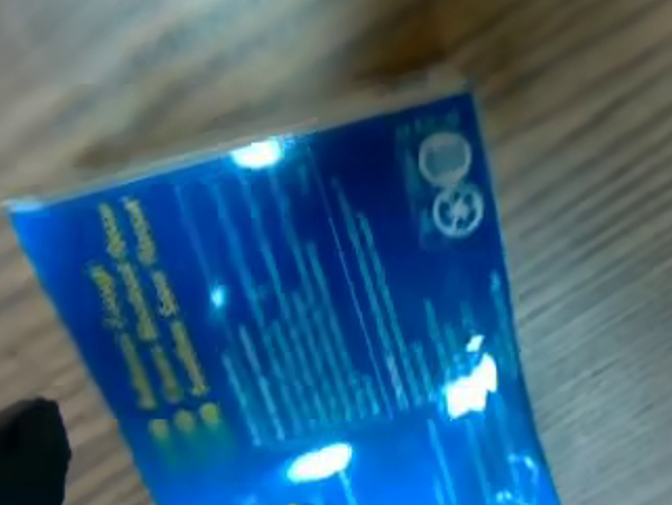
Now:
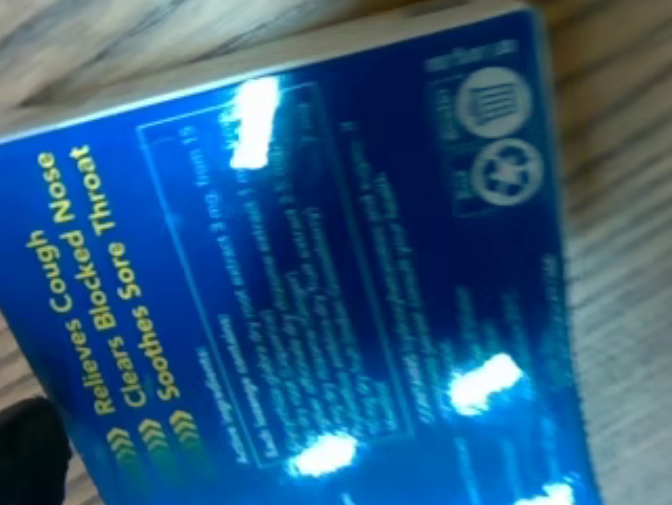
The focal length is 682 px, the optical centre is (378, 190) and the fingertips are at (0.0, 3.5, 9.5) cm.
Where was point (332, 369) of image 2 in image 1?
[327, 367]
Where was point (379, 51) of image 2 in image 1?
[358, 124]
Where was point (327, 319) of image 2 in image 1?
[323, 327]
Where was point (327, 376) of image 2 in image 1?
[324, 372]
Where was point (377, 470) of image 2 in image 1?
[366, 448]
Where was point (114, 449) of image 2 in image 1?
[154, 436]
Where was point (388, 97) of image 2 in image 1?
[365, 157]
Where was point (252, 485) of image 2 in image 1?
[265, 463]
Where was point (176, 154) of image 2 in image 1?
[205, 202]
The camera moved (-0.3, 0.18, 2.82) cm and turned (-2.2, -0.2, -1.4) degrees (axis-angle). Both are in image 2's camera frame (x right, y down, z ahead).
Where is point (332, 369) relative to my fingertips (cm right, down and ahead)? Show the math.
In image 1: (327, 367)
Lens distortion: small
Corrected for the turn = (327, 367) rotated by (2.2, 0.2, 1.4) degrees = (326, 338)
Shift in y = 338 - 369 = -31 px
Pixels from centre = 338 - 190 = 148 px
Depth = (focal length * move down - pixels from centre * move ahead) / shift = (682 * 0.18 - 148 * 2.82) / (-31) = (122.76 - 417.36) / (-31) = -294.6 / (-31) = 9.5 cm
Right of the camera = (x - centre x) * depth / focal length = (332 - 378) * 9.5 / 682 = -0.6 cm
Down from the camera = (y - centre y) * depth / focal length = (369 - 190) * 9.5 / 682 = 2.5 cm
Offset = (right, down, depth) - fingertips = (-0.6, 2.5, 9.5) - (0.0, 3.5, 9.5) = (-0.6, -1.0, 0.0) cm
Is that point where the fingertips would close? yes
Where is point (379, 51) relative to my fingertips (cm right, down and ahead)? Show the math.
In image 1: (358, 124)
Lens distortion: small
Corrected for the turn = (358, 124) rotated by (2.2, 0.2, 1.4) degrees = (362, 97)
Shift in y = 97 - 51 = 46 px
Pixels from centre = 97 - 190 = -93 px
Depth = (focal length * move down - pixels from centre * move ahead) / shift = (682 * 0.18 - (-93) * 2.82) / 46 = (122.76 - (-262.26)) / 46 = 385.02 / 46 = 8.4 cm
Right of the camera = (x - centre x) * depth / focal length = (379 - 378) * 8.4 / 682 = 0.0 cm
Down from the camera = (y - centre y) * depth / focal length = (51 - 190) * 8.4 / 682 = -1.7 cm
Offset = (right, down, depth) - fingertips = (0.0, -1.7, 8.4) - (0.0, 3.5, 9.5) = (0.0, -5.2, -1.1) cm
Is that point where the fingertips would close? no
